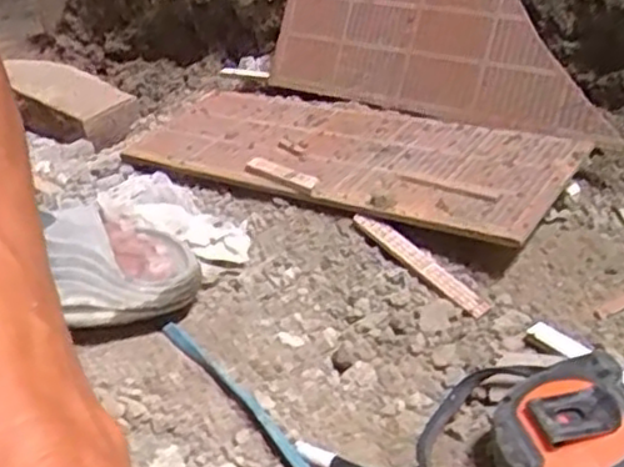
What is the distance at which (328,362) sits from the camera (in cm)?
53.2

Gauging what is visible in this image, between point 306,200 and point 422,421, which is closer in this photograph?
point 422,421

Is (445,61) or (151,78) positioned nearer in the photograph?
(445,61)

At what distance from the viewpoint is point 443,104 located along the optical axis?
0.770 metres

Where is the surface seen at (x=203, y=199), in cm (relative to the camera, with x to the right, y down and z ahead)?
(-9.7, -3.1, 71.7)

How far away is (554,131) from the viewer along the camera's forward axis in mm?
712

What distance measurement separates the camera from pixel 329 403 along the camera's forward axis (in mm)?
503

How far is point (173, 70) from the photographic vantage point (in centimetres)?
109.3

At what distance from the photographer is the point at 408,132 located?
28.62 inches

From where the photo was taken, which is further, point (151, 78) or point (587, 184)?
point (151, 78)

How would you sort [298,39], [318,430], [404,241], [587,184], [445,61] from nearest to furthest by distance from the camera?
[318,430], [404,241], [587,184], [445,61], [298,39]

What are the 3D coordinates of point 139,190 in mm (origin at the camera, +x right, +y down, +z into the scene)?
(-151, -38, 701)

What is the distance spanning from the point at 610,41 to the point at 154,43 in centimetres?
61.6

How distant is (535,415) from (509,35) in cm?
43.7

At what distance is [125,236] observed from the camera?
61.4 centimetres

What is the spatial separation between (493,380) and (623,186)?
31.5cm

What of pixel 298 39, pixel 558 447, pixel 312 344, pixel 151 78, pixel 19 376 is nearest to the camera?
pixel 19 376

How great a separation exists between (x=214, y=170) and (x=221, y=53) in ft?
1.172

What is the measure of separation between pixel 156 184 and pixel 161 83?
442mm

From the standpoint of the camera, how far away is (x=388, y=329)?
563mm

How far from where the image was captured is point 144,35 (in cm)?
111.2

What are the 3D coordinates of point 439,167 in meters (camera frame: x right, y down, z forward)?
(0.103, -0.053, 0.660)

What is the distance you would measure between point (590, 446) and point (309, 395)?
0.575 feet
